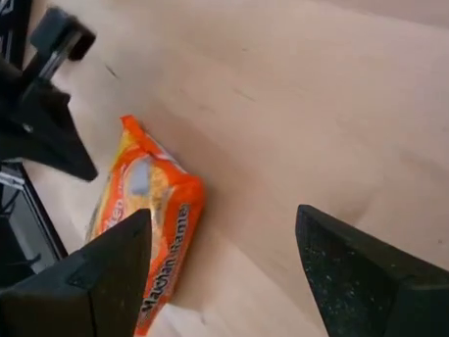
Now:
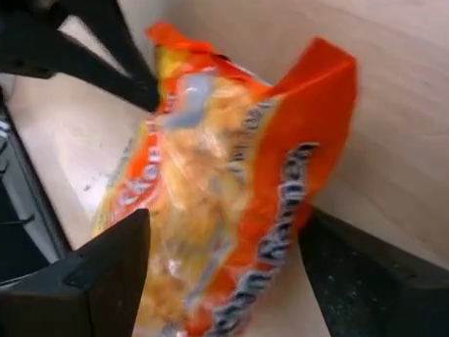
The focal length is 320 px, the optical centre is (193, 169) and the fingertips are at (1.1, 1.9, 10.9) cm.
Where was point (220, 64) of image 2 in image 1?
[155, 149]
